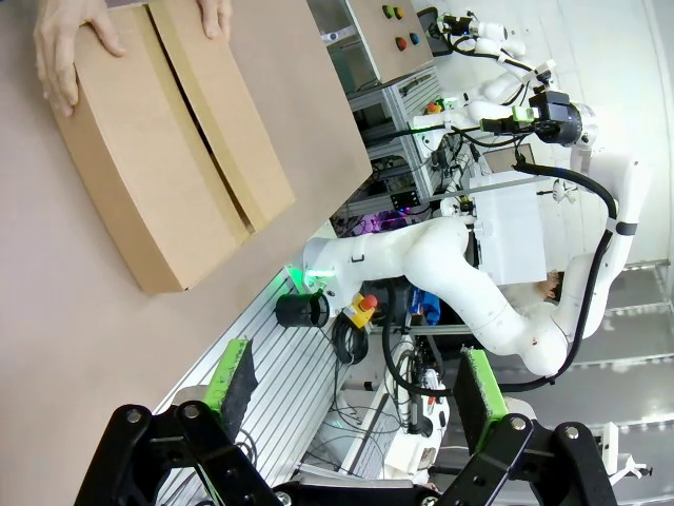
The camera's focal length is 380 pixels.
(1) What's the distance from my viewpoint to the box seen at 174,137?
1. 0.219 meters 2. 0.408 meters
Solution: 2.
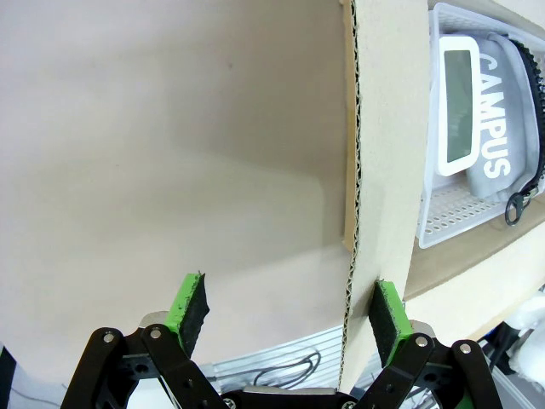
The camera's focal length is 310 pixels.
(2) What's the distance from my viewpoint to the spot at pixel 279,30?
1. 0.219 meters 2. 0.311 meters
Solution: 1.
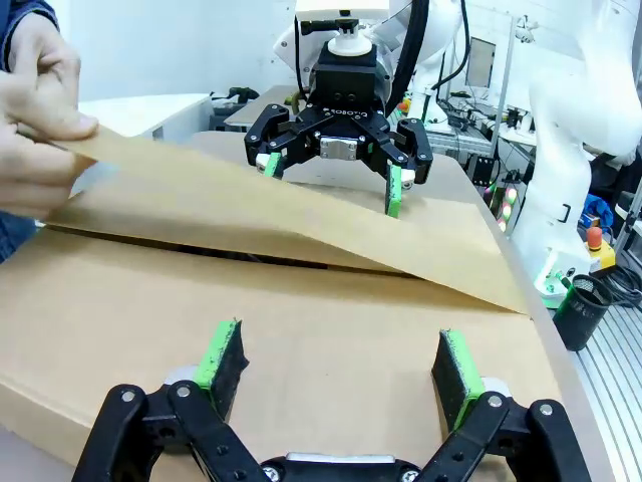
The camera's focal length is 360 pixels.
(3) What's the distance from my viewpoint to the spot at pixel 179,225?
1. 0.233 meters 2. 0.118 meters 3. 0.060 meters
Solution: 1.
